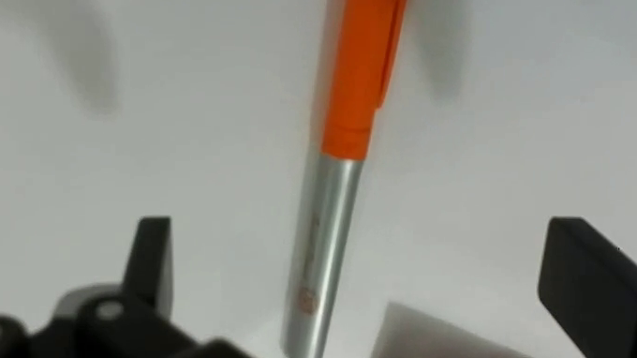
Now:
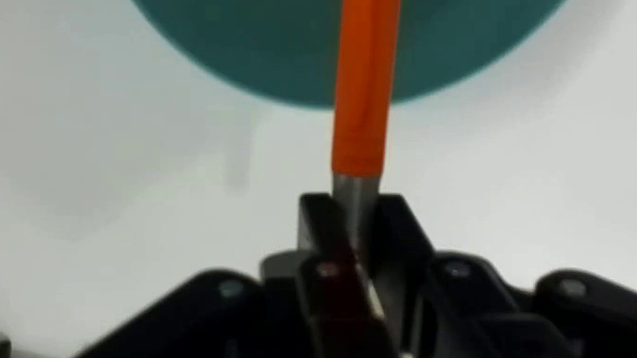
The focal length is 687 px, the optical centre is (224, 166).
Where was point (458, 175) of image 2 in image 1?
out of view
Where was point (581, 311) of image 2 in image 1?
on the gripper
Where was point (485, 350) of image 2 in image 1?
on the gripper
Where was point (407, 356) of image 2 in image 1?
on the gripper
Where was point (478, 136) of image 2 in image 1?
out of view
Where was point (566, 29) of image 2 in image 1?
out of view
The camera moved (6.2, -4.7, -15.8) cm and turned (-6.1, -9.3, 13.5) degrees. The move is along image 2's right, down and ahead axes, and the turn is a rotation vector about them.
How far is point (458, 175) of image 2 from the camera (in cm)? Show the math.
In image 1: out of view, so can't triangulate
Estimated depth ~ 34.2 cm
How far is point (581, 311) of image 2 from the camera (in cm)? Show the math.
In image 1: it moves with the camera, so can't triangulate
Estimated depth ~ 11.4 cm
